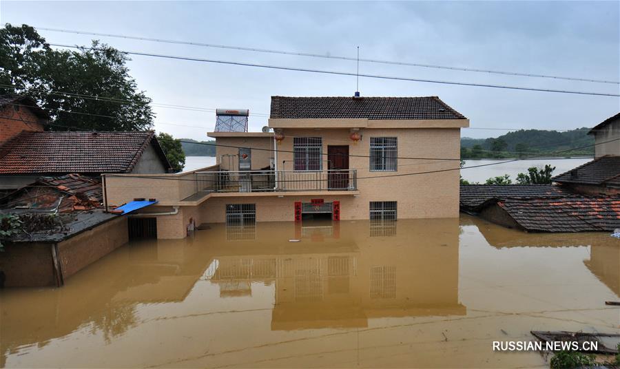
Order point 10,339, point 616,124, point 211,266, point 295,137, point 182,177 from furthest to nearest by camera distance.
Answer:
1. point 616,124
2. point 295,137
3. point 182,177
4. point 211,266
5. point 10,339

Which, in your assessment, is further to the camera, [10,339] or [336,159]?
[336,159]

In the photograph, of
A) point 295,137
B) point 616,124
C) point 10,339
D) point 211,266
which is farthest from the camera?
point 616,124

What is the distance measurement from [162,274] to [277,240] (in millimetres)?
3806

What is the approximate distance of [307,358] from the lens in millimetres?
4656

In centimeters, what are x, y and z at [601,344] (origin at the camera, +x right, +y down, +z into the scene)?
(389, 214, 470)

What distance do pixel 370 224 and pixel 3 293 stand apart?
1057 centimetres

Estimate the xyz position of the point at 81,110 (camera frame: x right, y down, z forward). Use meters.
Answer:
(-15.50, -5.03, 23.84)

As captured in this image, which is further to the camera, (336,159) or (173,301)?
(336,159)

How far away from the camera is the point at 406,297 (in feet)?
22.2

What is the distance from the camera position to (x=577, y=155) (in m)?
17.0

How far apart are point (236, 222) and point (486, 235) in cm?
905

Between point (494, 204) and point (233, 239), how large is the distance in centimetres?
1018

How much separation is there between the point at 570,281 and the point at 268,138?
1171cm

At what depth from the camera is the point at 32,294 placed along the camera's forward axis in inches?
271

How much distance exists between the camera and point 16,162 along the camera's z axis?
44.9ft

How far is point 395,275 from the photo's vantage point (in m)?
7.98

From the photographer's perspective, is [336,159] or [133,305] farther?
[336,159]

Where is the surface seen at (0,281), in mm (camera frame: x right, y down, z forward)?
(-6329, 1978, 7180)

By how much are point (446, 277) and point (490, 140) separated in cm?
3680

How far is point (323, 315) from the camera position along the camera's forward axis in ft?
19.6

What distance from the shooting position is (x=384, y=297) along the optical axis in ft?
22.3

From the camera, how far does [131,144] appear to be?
49.5 feet
